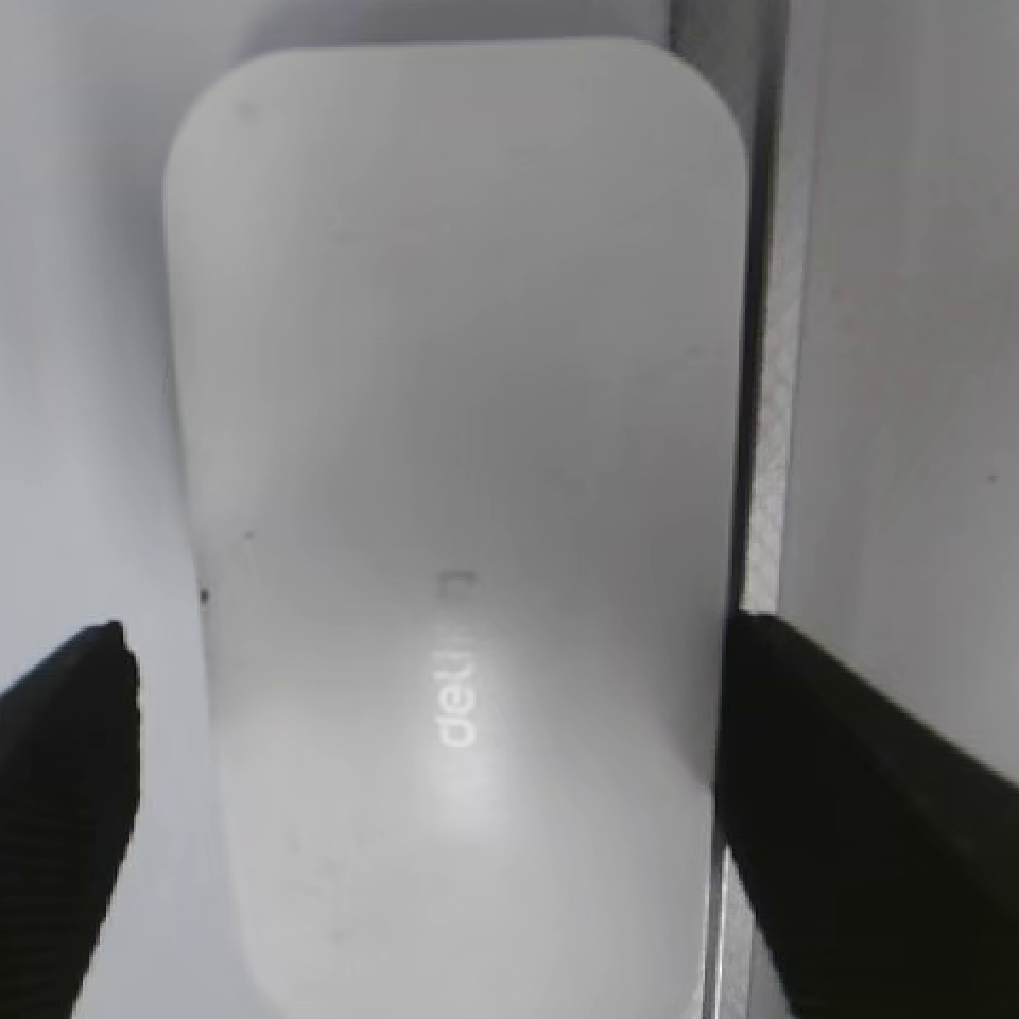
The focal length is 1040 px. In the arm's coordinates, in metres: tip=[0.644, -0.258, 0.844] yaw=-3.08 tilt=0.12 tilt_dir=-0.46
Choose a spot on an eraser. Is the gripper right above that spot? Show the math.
Eraser: pixel (461, 533)
Where the gripper would land: (442, 569)
Error right in the picture ~ 0.004 m
Error up in the picture ~ 0.020 m
Picture right, in the arm's axes = (cos(yaw), sin(yaw)) = (cos(-3.08), sin(-3.08)) = (-0.998, -0.062)
Picture up, in the arm's axes = (-sin(yaw), cos(yaw)) = (0.062, -0.998)
Move = error right * picture right + error up * picture up = 0.004 * (-0.998, -0.062) + 0.020 * (0.062, -0.998) = (-0.003, -0.020) m
Target = tip + move = (0.644, -0.258) + (-0.003, -0.020) = (0.641, -0.278) m
Distance to move = sqrt((-0.003)**2 + (-0.020)**2) = 0.02022 m
Lined up (within 0.02 m)? 0.02022 >= 0.02, so no
